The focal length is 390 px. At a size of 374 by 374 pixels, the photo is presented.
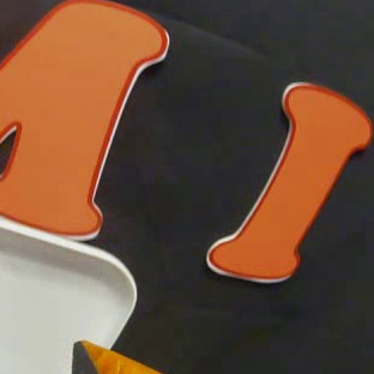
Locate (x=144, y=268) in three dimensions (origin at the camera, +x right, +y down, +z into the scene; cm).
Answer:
(-5.0, 11.6, 48.2)

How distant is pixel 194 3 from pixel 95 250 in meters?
0.320

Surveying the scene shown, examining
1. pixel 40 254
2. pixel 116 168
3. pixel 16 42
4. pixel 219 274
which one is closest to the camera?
pixel 40 254

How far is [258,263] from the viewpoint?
51.8 centimetres

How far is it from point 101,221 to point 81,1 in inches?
10.81

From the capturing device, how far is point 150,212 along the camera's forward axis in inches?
17.78

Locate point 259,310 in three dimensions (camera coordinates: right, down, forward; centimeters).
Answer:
(12.8, 19.8, 55.8)

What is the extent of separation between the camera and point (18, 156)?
0.380 meters

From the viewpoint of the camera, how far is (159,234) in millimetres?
467

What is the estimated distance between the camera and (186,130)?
0.423 meters

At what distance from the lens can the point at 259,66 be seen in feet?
1.379

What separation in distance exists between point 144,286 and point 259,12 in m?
0.400

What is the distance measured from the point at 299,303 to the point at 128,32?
48.9 cm

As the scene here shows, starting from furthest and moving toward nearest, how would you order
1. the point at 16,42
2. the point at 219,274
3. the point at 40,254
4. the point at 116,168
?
the point at 219,274
the point at 116,168
the point at 16,42
the point at 40,254

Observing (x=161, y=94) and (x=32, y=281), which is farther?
(x=161, y=94)

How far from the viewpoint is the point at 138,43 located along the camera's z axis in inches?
14.66

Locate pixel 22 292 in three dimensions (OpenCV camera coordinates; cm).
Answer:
(-9.0, 6.9, 19.8)

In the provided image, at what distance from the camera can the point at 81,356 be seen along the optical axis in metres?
0.136

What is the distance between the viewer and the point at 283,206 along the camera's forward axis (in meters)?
0.492

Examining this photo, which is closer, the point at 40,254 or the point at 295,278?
the point at 40,254

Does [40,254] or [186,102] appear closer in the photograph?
[40,254]

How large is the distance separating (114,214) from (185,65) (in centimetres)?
20.4

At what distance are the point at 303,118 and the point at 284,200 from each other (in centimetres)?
11.5
